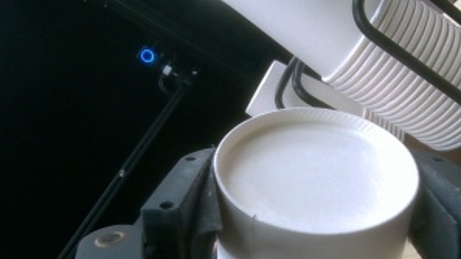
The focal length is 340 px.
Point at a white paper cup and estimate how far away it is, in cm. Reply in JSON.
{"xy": [317, 176], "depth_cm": 8.9}
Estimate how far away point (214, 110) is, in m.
1.503
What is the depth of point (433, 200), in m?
0.082
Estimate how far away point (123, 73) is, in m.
1.410
